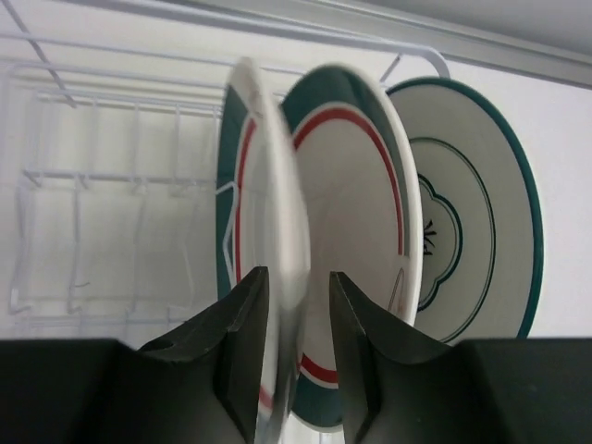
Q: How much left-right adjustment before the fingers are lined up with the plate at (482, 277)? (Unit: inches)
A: Something like 3.7 inches right.
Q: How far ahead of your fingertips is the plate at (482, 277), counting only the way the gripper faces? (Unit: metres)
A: Close to 0.017 metres.
